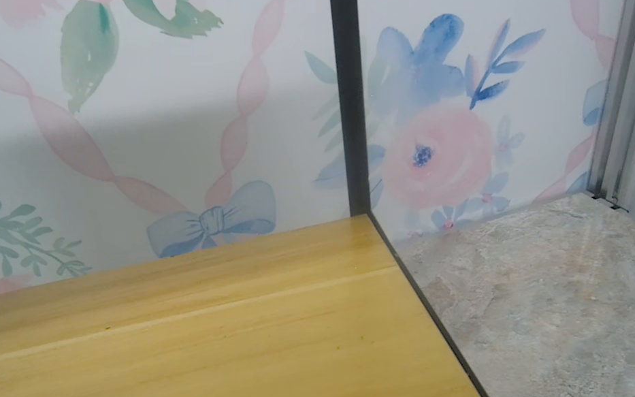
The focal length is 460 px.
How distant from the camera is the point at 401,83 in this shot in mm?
513

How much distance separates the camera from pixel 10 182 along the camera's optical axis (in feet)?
1.373

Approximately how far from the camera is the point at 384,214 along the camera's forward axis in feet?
1.861

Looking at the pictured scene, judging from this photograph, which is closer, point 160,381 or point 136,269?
point 160,381

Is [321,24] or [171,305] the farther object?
[321,24]

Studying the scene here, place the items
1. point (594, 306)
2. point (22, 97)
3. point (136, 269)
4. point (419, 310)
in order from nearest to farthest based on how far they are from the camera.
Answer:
point (419, 310) < point (136, 269) < point (22, 97) < point (594, 306)

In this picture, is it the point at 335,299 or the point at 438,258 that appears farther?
the point at 438,258

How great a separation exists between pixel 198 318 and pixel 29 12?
1.061ft

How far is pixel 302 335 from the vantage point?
18.3 centimetres

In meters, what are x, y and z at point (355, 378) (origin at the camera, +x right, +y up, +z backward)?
(0.014, -0.062, -0.162)

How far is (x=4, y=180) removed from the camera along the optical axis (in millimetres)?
416

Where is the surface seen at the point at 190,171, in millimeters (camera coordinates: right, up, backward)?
(-132, 24, -471)

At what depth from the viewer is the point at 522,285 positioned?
46.3 centimetres

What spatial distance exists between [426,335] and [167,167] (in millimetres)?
354

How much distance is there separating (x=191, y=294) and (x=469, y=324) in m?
0.299

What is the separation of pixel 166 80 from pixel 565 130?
481mm

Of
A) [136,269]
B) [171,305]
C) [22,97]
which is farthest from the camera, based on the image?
[22,97]

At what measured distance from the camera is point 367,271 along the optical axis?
0.217 meters

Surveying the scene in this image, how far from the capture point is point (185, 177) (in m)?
0.471

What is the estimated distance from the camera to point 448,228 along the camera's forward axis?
1.982 ft

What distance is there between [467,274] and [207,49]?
333 mm

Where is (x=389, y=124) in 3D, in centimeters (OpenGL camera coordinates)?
(7.8, 7.3, -52.5)

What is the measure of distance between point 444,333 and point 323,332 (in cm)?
4.7
